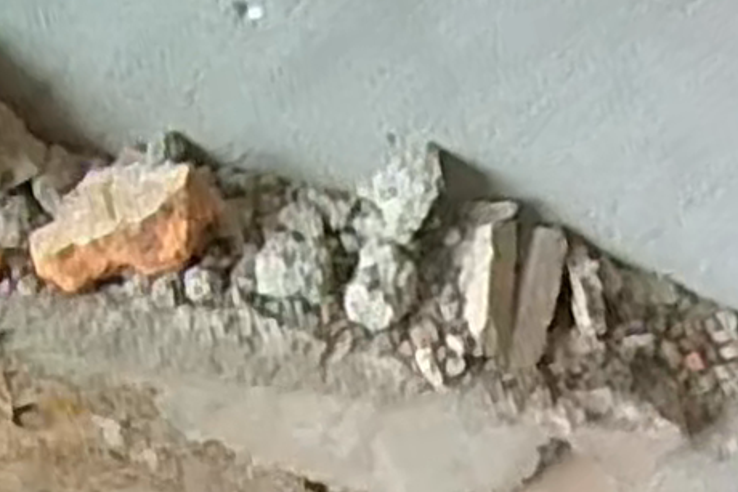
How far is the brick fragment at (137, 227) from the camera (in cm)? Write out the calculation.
Edge pixels: (28, 244), (223, 202)
True span ~ 4.8 cm
Span in pixels = sqrt((223 - 28)**2 + (244 - 202)**2) = 199 px
Focal length ~ 1210 px
Depth = focal length * true span / span in pixels = 1210 * 4.8 / 199 = 29.2 cm
